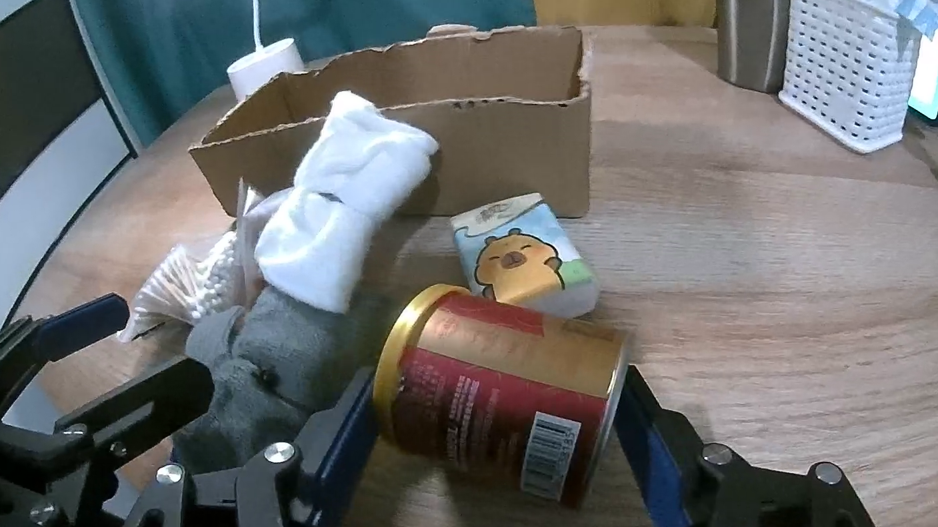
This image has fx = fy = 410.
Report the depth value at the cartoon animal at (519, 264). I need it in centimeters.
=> 15.7
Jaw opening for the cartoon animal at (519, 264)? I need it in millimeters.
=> 34
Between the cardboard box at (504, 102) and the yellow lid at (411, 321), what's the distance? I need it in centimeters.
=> 10.3
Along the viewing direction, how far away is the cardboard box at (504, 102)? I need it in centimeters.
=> 16.2
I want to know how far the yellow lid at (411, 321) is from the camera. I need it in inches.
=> 4.2
